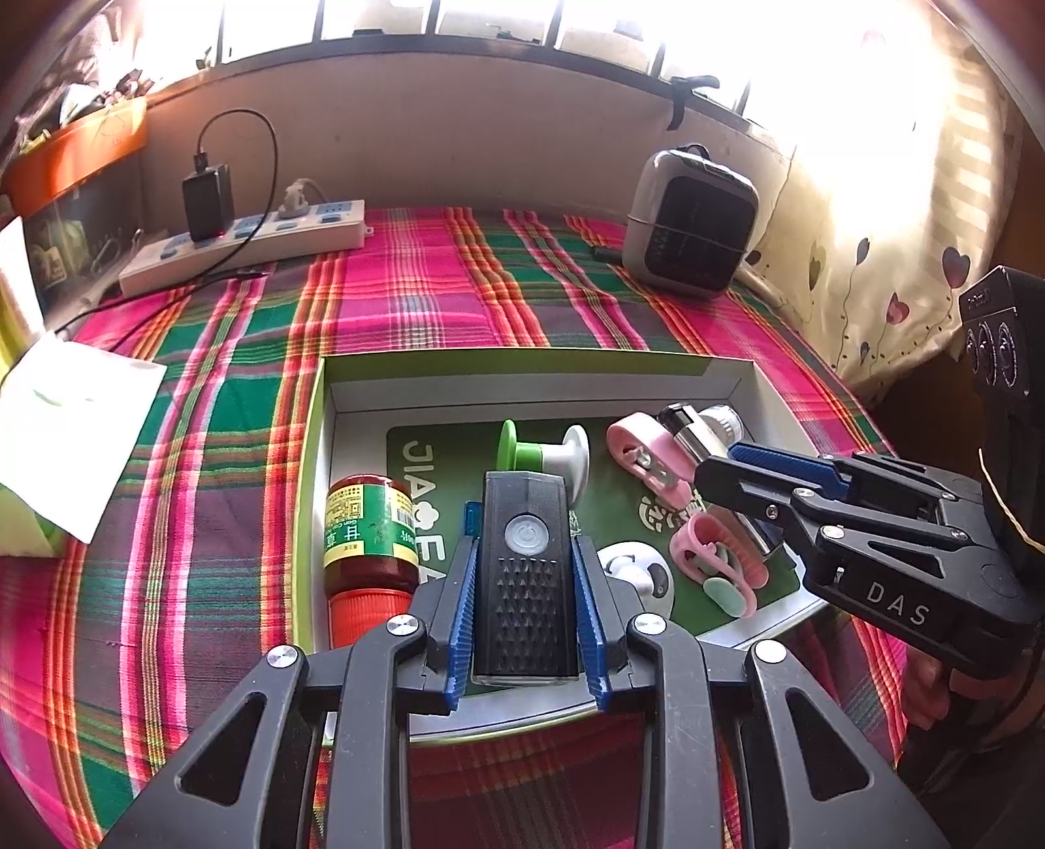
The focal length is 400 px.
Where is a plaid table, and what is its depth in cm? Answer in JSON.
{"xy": [425, 288], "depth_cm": 26.8}
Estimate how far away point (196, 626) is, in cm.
10.3
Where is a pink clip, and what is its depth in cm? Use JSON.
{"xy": [644, 451], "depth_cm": 17.9}
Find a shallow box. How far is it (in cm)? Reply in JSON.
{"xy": [536, 373], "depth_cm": 18.9}
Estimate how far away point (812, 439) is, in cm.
24.5
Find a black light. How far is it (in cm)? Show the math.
Position in the image: (526, 569)
Edge pixels: (479, 570), (572, 570)
Size in the image = 572 - 479 = 93 px
True size ≈ 2.6 cm
Distance = focal length · true size / size in the image = 400 · 2.6 / 93 = 11.2 cm
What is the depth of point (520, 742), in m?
0.107
